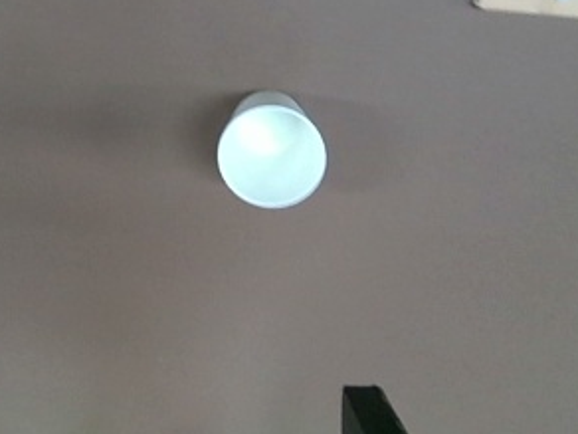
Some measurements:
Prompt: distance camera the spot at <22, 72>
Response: 59.7 cm

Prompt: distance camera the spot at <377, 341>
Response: 71.5 cm

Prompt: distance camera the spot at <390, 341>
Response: 71.6 cm

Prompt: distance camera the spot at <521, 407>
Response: 74.8 cm

